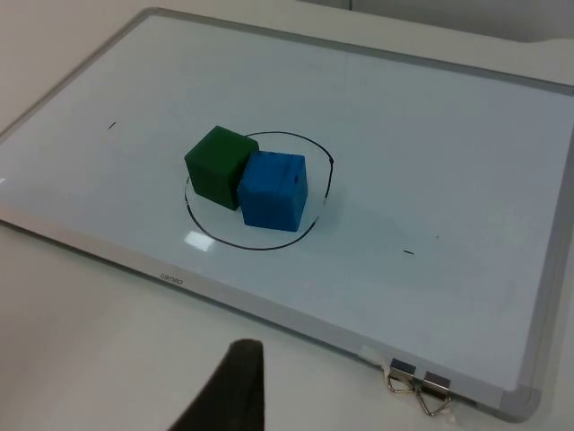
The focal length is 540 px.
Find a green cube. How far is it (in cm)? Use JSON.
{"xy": [217, 165], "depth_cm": 48.3}
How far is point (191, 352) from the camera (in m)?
0.43
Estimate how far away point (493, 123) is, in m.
0.57
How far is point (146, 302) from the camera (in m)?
0.46
